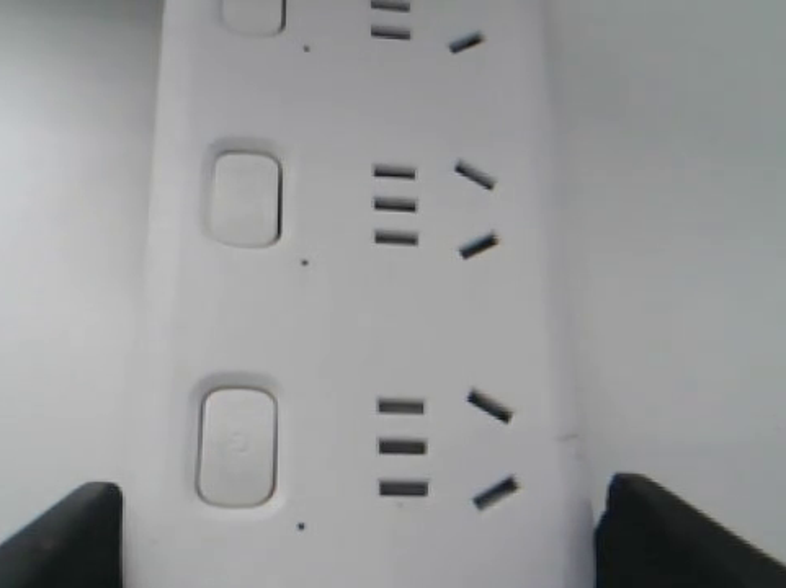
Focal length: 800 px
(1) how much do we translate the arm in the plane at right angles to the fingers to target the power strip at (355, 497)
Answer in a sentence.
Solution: I'd say 0.2 cm to the left and 1.1 cm up.
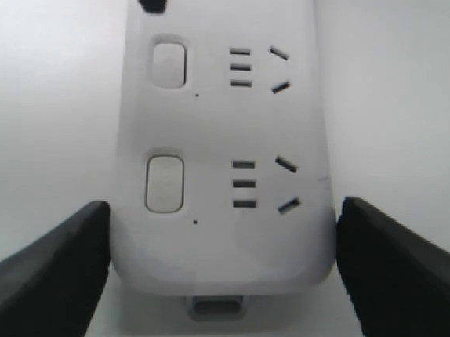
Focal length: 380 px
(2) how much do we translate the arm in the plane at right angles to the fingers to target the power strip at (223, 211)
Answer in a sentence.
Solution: I'd say 0.1 cm to the left and 1.0 cm up.
